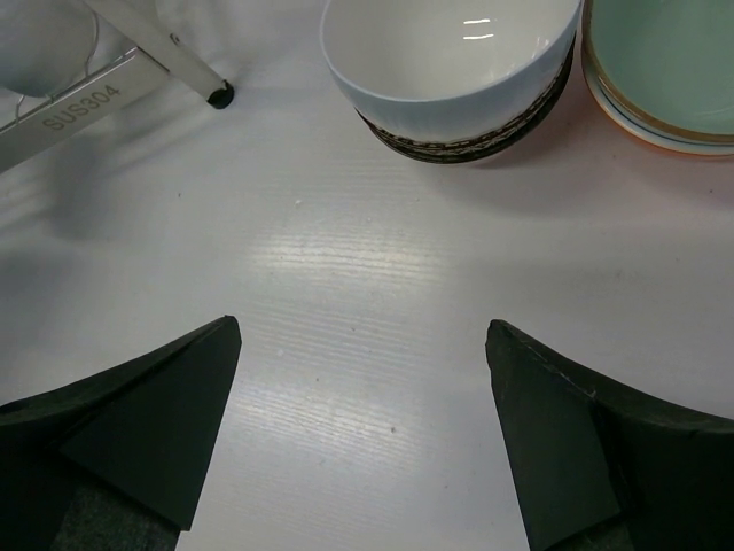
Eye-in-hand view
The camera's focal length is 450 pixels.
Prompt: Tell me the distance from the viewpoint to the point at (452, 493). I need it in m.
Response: approximately 0.27 meters

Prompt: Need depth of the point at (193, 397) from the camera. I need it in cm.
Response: approximately 11 centimeters

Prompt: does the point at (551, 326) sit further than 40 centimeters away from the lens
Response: no

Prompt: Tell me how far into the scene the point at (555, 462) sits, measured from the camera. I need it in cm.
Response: approximately 9 centimeters

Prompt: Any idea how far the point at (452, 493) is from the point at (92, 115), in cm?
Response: approximately 36 centimeters

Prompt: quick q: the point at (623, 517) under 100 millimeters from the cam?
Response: yes

